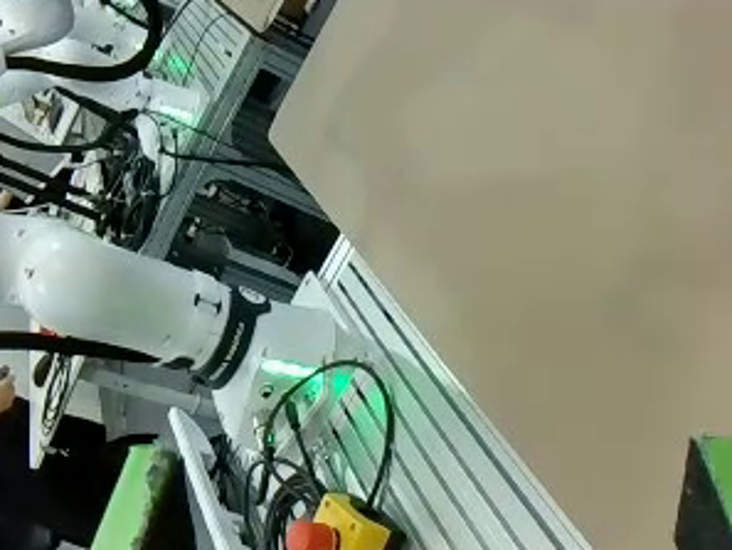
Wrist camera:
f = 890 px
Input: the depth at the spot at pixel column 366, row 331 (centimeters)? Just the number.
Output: 107.2
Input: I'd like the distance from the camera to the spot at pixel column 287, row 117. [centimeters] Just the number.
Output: 113.9
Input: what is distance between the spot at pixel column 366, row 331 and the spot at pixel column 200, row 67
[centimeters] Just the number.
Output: 127.7
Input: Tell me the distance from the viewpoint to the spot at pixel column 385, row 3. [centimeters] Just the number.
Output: 100.5
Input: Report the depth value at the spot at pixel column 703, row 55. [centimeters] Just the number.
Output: 54.6
